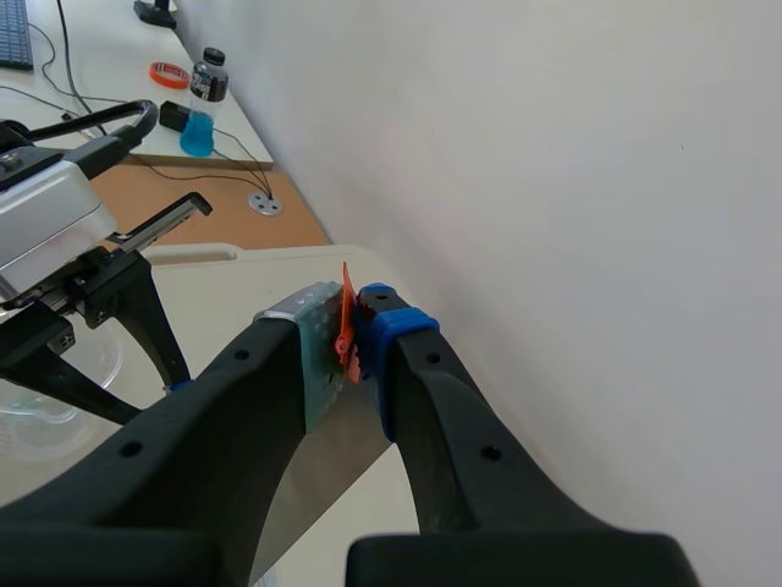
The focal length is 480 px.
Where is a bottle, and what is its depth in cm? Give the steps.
Pixel: (210, 76)
Endpoints: (196, 156), (215, 49)
Span in the image = sqrt((215 - 196)**2 + (156 - 49)**2) = 109 px
Physical span ~ 22.4 cm
Distance = focal length * physical span / span in the image = 480 * 22.4 / 109 = 98.6 cm
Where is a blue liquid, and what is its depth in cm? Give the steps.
Pixel: (197, 141)
Endpoints: (196, 111), (196, 155)
Span in the image = 155 - 111 = 44 px
Physical span ~ 9.0 cm
Distance = focal length * physical span / span in the image = 480 * 9.0 / 44 = 98.2 cm
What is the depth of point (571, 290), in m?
0.642
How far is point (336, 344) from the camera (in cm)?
12.3
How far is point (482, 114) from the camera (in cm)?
71.2
